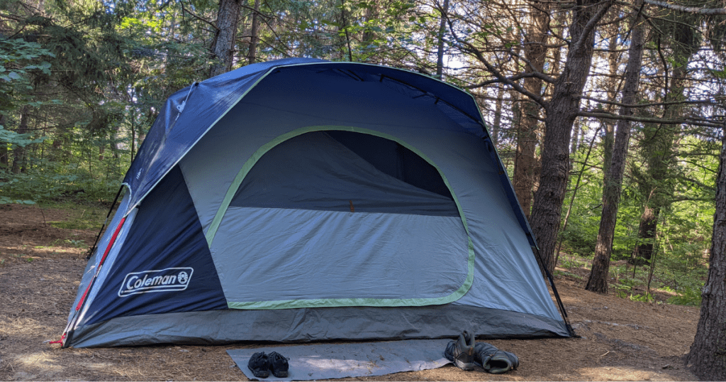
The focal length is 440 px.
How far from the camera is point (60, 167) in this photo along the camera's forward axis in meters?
6.88

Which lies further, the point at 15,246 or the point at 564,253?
the point at 564,253

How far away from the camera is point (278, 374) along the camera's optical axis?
2.63m

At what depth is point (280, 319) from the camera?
324 cm

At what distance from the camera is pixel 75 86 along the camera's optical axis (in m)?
6.68

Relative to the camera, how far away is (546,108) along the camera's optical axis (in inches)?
196

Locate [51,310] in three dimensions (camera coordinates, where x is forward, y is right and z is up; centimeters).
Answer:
(351, -247, -95)

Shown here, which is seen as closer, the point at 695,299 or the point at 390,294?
the point at 390,294

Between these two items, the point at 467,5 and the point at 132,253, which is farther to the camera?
the point at 467,5

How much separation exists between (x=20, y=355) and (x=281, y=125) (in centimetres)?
227

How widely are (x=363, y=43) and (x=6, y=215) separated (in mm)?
7054

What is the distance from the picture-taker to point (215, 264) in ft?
10.5

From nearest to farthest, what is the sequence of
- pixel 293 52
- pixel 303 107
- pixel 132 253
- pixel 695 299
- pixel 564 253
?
pixel 132 253, pixel 303 107, pixel 695 299, pixel 293 52, pixel 564 253

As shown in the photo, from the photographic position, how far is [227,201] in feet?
11.0

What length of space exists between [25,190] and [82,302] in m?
4.27

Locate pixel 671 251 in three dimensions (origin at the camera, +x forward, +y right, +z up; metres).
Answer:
(9.05, 6.31, -1.24)

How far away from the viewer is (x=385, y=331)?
11.2ft

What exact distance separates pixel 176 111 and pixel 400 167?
1.98 meters

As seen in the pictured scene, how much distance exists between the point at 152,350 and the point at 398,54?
16.1ft

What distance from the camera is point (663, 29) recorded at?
5.67 m

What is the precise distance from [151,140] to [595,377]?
414 cm

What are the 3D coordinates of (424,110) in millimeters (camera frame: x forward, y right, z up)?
(4133, 572, 751)

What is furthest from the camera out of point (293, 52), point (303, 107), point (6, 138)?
point (293, 52)
